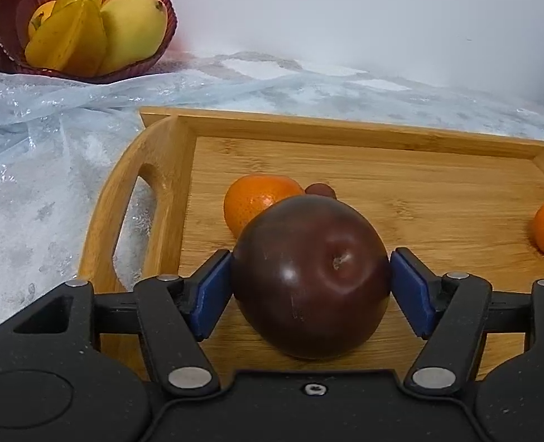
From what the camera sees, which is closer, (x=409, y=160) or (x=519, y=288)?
(x=519, y=288)

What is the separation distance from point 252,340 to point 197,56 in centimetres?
44.6

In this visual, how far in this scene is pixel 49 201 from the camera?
0.757ft

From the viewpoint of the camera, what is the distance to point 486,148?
0.321m

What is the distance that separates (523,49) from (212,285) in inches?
28.50

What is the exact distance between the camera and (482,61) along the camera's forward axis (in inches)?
23.77

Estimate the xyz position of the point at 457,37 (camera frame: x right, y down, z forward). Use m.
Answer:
(0.300, -0.291, 0.577)

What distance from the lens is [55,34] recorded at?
0.323 m

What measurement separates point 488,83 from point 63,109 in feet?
2.167

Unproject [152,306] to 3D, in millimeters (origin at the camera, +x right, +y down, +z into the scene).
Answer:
(-28, 20, 93)

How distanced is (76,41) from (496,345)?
39.8 cm

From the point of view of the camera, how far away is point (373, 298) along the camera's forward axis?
0.133 metres

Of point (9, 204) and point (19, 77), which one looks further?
point (19, 77)

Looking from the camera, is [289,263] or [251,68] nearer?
[289,263]

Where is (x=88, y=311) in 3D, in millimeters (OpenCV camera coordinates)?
(-41, 22, 87)

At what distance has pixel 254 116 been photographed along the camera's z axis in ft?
0.973

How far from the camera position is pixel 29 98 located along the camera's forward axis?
0.955 ft

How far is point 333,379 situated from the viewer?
0.066m

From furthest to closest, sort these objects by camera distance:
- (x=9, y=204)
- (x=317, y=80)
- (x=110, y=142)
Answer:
(x=317, y=80) → (x=110, y=142) → (x=9, y=204)

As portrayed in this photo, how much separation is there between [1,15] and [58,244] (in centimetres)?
32.6

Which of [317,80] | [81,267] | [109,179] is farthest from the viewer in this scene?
[317,80]

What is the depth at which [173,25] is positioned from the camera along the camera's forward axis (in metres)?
0.424

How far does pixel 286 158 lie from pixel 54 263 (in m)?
0.167
